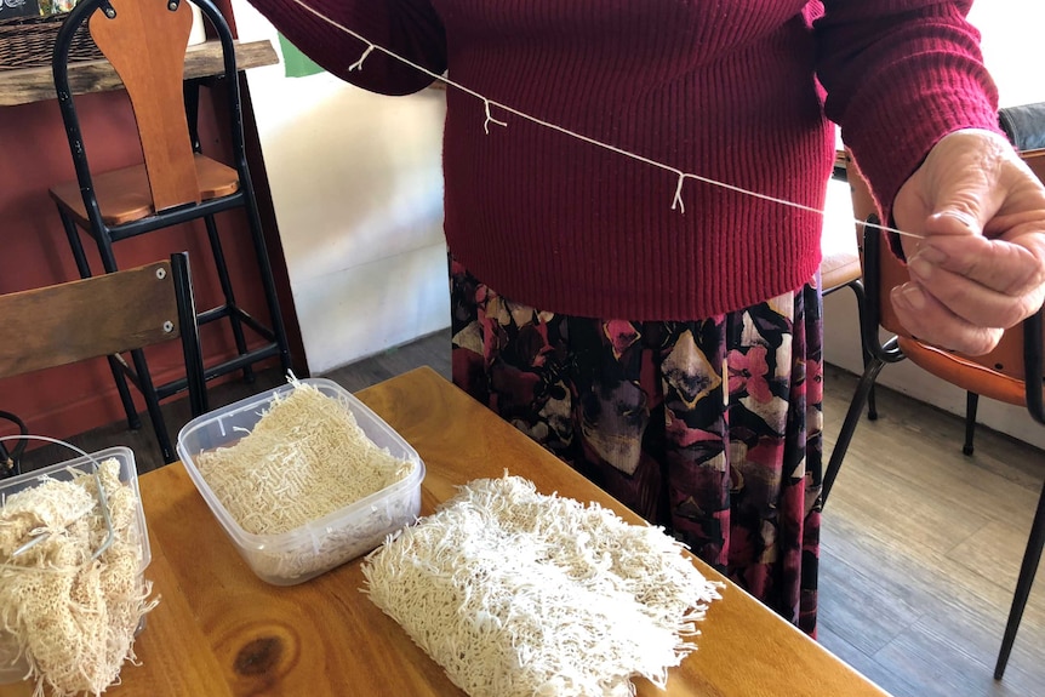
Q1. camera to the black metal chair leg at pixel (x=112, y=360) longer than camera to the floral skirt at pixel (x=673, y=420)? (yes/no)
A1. Yes.

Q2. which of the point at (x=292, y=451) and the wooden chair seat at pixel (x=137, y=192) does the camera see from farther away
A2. wooden chair seat at pixel (x=137, y=192)

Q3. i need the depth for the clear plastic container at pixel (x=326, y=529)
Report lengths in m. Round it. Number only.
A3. 0.85

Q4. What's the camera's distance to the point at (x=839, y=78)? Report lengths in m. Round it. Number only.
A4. 0.92

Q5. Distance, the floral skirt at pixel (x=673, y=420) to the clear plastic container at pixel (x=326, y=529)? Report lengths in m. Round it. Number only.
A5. 0.35

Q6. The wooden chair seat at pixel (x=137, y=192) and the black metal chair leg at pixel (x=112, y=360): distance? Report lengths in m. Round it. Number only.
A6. 0.42

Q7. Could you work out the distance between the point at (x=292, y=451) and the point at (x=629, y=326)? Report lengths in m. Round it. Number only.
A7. 0.34

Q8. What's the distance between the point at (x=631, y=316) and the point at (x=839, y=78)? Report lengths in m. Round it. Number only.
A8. 0.29

